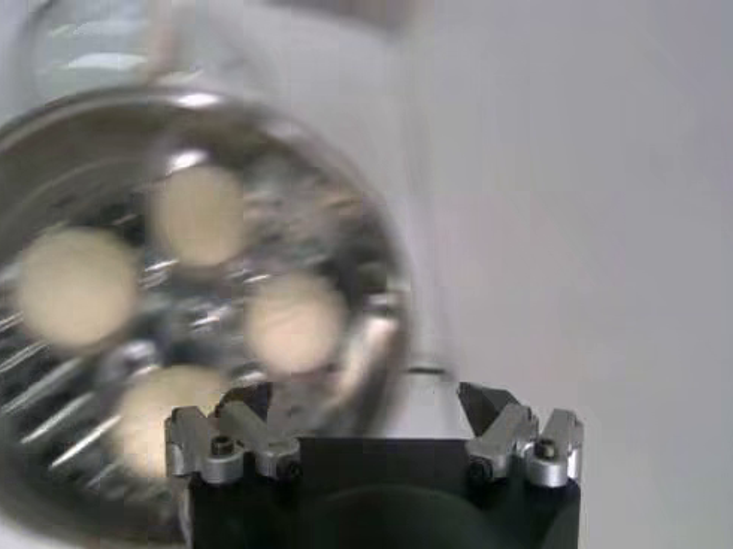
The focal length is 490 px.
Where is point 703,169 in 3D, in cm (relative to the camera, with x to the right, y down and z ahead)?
(23.4, -7.3, 34.8)

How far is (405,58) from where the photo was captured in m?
0.771

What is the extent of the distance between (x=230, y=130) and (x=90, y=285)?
0.487 feet

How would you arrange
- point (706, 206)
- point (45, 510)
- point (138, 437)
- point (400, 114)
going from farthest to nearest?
point (400, 114) > point (706, 206) > point (138, 437) > point (45, 510)

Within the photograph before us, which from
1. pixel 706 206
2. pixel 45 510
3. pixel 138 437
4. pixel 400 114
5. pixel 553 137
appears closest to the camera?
pixel 45 510

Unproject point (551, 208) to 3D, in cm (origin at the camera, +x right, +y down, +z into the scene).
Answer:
(17.6, -6.3, 47.3)

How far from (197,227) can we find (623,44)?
0.377 metres

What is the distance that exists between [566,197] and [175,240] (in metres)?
0.343

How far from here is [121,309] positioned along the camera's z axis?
32.4 centimetres

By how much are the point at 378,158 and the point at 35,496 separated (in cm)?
54.8

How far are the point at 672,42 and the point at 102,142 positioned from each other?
427mm

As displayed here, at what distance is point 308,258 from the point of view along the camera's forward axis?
373 millimetres

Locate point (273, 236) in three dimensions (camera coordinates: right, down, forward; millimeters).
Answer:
(-73, -30, 382)

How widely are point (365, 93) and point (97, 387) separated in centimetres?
56.1

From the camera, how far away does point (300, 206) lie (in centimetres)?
38.0

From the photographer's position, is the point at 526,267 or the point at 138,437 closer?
the point at 138,437

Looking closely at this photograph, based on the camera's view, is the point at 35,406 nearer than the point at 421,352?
Yes

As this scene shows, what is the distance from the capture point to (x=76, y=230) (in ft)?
1.066

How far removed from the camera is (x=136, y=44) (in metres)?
0.594

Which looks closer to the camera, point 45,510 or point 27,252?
point 45,510

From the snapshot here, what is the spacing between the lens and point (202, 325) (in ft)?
1.157

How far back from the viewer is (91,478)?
0.296 m

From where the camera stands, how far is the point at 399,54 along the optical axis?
78.6cm
